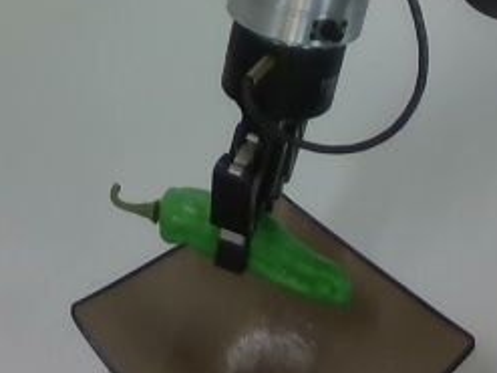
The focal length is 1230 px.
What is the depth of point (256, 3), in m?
0.746
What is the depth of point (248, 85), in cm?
77.2
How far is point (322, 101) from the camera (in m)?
0.777
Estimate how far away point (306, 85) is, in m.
0.764
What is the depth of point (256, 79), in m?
0.768
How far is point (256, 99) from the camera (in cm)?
77.2
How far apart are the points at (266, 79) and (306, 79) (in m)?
0.025
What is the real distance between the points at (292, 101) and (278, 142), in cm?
4.2
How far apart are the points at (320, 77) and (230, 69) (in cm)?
5.8
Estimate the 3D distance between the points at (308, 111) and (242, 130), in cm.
4.3
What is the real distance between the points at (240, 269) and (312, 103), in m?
0.136
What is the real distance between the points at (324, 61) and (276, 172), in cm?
8.7
